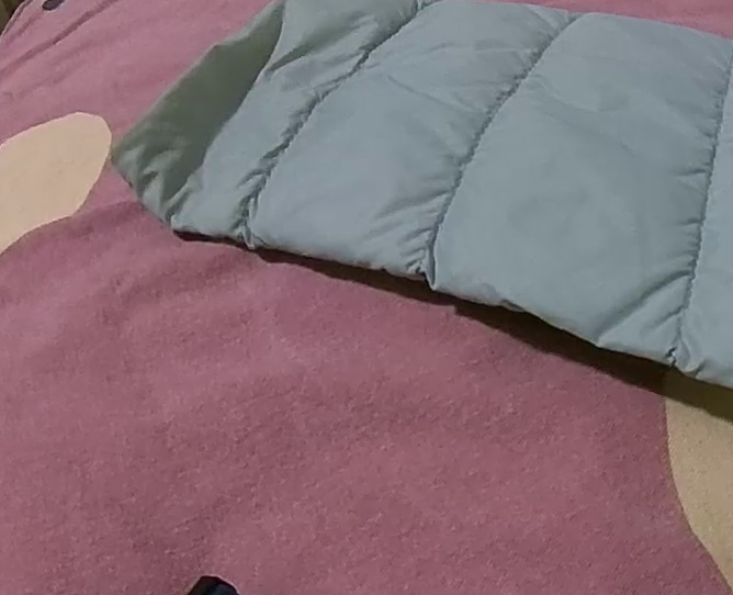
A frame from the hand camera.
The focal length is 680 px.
[request] Which is nearest the camera out of the spot at pixel (136, 455) and the spot at pixel (428, 51)?
[reply] spot at pixel (136, 455)
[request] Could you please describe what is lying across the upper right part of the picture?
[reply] It is a padded, pale grey-green fabric item with stitched seams, though I can't be sure whether it's a garment or a cover.
[request] Estimate how far from the lens the spot at pixel (334, 390) is. Report lengths in centimeters. Leave out the unit.
[reply] 13.2
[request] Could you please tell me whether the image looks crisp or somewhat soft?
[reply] The image looks somewhat soft, with fine detail slightly smeared.
[request] How far does the camera sit from the pink dotted bed near (418, 508)? Report lengths in centimeters. Leave out the unit.
[reply] 11.0
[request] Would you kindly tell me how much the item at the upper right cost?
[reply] I'm sorry, but I can't tell its price from a photo.
